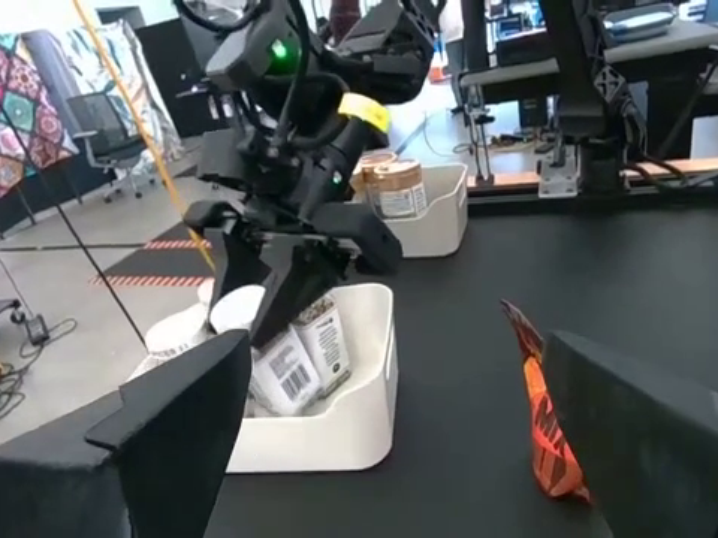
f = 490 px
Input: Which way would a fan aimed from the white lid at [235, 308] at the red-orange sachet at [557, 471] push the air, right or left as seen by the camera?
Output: Right.
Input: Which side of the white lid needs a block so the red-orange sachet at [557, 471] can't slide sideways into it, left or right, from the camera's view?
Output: Right.
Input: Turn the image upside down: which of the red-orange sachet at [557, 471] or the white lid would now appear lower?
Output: The white lid.
